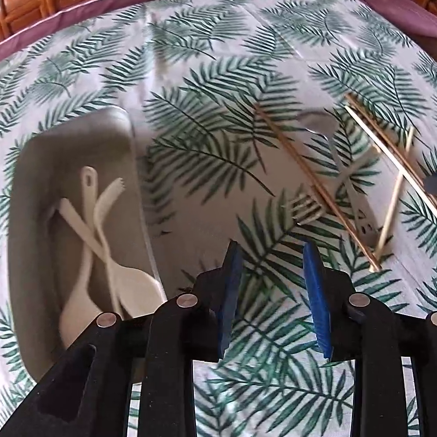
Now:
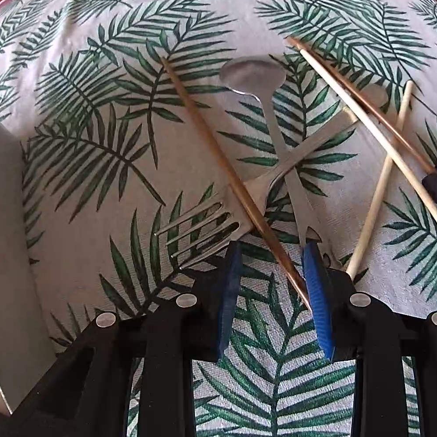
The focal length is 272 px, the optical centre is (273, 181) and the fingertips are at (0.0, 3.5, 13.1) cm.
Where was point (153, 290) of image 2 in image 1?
[270, 246]
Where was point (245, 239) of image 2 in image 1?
[324, 216]
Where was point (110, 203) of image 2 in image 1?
[234, 194]
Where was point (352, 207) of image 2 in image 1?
[381, 201]
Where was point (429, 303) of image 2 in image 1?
[431, 259]
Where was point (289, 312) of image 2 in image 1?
[351, 257]
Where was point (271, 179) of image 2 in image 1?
[337, 183]
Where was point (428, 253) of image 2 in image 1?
[427, 230]
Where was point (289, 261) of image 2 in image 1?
[350, 228]
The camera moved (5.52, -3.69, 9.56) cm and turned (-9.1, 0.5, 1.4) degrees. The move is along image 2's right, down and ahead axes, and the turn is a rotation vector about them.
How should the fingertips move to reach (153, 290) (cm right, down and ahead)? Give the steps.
Same point in image 1: (270, 246)
Lens distortion: too large to triangulate
Depth by eye ≈ 11.6 cm
Right of the camera ≈ -5.9 cm
Down from the camera ≈ 5.3 cm
From the fingertips = (right, down, depth) − fingertips = (-5.9, 5.3, 11.6) − (0.0, 3.5, 13.1) = (-5.9, 1.8, -1.5) cm
Is that point where the fingertips would close? no
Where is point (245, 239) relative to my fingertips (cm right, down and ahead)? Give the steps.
Same point in image 1: (324, 216)
Lens distortion: small
Corrected for the turn = (324, 216) rotated by (9.1, -0.5, -1.4) degrees = (321, 171)
Disparity in x = 321 − 245 = 76 px
Pixels from centre = 321 − 273 = 48 px
Depth = (focal length × move right − pixels from centre × move ahead) / disparity = (272 × 5.52 − 48 × 9.56) / 76 = (1501.44 − 458.88) / 76 = 1042.56 / 76 = 13.7 cm
Right of the camera = (x − centre x) × depth / focal length = (245 − 273) × 13.7 / 272 = -1.4 cm
Down from the camera = (y − centre y) × depth / focal length = (239 − 181) × 13.7 / 272 = 2.9 cm
From the fingertips = (right, down, depth) − fingertips = (-1.4, 2.9, 13.7) − (0.0, 3.5, 13.1) = (-1.4, -0.6, 0.6) cm
Is that point where the fingertips would close? maybe
